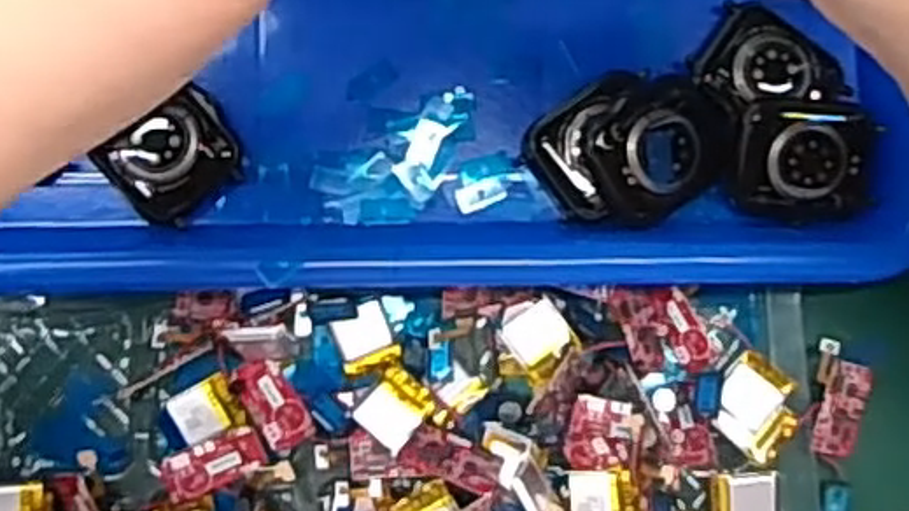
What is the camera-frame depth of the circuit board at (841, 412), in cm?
35.1
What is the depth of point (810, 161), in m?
0.331
